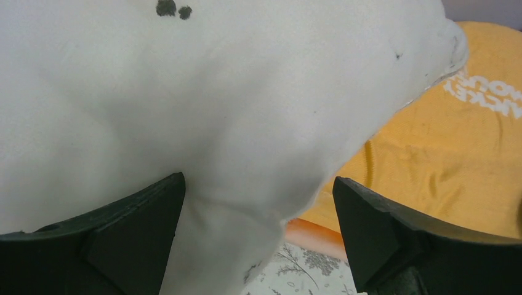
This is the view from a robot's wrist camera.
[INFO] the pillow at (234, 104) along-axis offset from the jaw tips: 0.7 in.
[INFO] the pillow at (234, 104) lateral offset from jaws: Left: 0.5 in.
